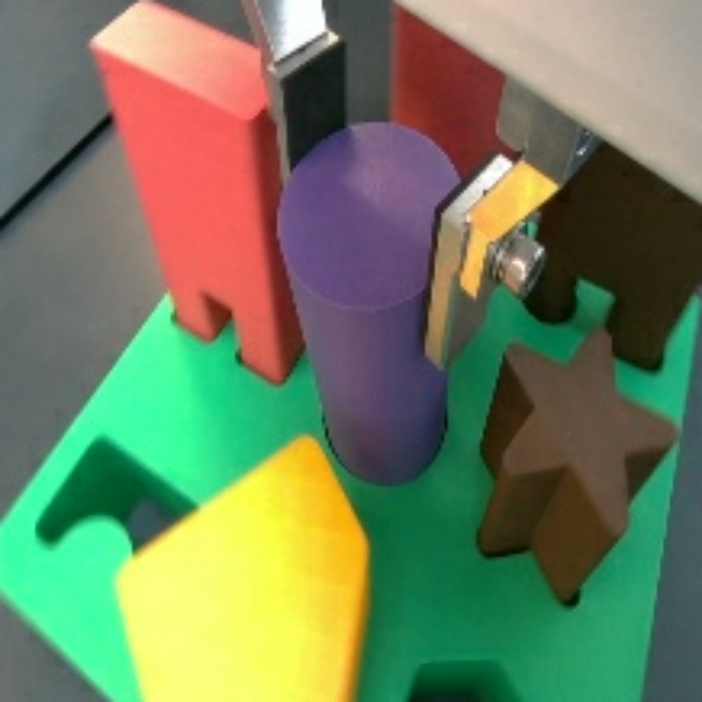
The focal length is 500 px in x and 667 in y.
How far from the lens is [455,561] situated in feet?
0.610

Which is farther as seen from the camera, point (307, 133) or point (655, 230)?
point (655, 230)

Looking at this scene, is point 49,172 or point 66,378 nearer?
point 66,378

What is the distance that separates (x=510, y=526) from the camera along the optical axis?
170mm

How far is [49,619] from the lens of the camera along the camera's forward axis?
0.600 ft

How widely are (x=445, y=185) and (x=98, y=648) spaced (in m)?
0.168

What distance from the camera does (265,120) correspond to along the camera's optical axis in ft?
0.483

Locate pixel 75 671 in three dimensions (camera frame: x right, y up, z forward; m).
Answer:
(-0.122, -0.107, 0.221)

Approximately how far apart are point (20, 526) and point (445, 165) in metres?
0.192

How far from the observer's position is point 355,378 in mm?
153

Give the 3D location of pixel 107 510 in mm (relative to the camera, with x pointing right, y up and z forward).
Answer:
(-115, -57, 237)

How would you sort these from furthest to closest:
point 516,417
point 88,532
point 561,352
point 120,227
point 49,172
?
point 49,172 → point 120,227 → point 561,352 → point 88,532 → point 516,417

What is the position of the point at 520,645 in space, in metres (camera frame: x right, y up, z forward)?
(0.058, -0.077, 0.171)

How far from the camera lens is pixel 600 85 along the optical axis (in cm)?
6.4

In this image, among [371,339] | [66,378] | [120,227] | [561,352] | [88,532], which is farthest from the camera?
[120,227]

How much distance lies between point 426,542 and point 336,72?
0.128 metres

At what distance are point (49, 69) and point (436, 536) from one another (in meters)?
0.378

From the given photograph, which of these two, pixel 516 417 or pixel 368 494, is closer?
pixel 516 417

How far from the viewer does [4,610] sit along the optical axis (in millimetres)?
234

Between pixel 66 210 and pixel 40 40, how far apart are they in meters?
0.105

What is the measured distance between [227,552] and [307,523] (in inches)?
0.96

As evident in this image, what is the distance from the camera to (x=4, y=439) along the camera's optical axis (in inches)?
10.78

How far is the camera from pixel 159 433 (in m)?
0.218
